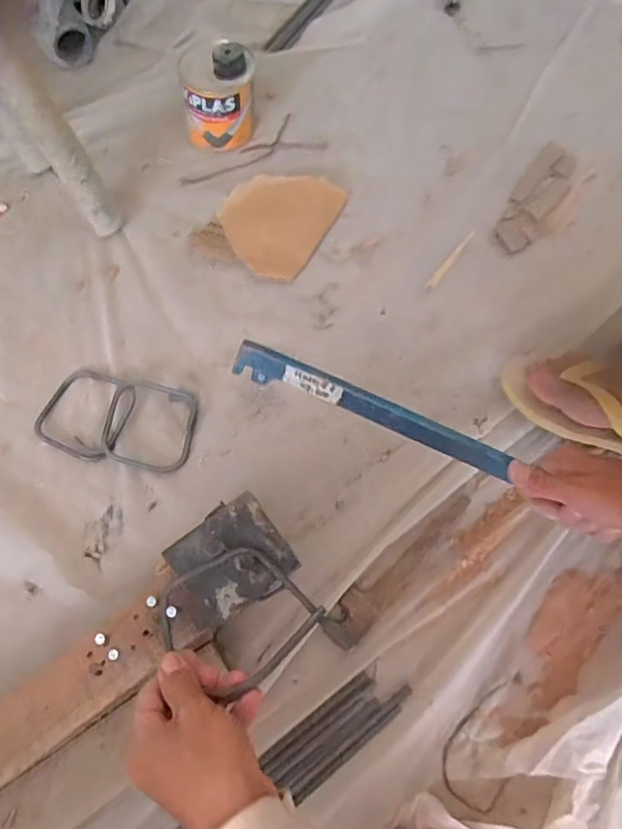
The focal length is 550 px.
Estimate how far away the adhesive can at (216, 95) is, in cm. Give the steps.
Edges: (220, 39), (219, 151)
Actual size ≈ 14.7 cm
Size in the image = √((220 − 219)² + (151 − 39)²) = 112 px
Distance = focal length × actual size ÷ size in the image = 550 × 14.7 ÷ 112 = 72.2 cm
